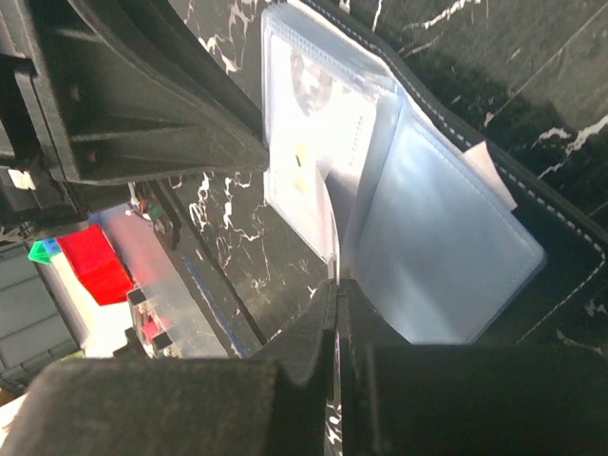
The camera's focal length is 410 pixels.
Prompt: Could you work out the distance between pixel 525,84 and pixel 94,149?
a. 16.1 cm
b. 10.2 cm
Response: a

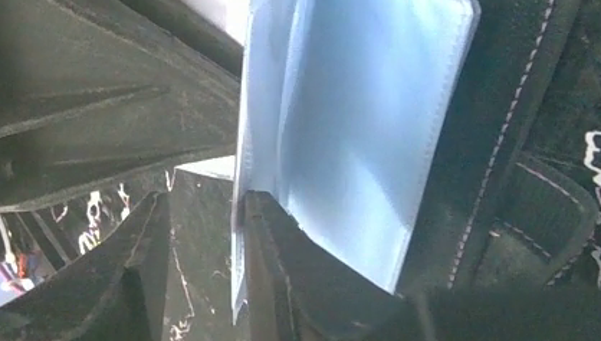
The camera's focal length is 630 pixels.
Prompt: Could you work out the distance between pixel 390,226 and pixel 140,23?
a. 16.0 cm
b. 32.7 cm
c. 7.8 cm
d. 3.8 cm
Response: c

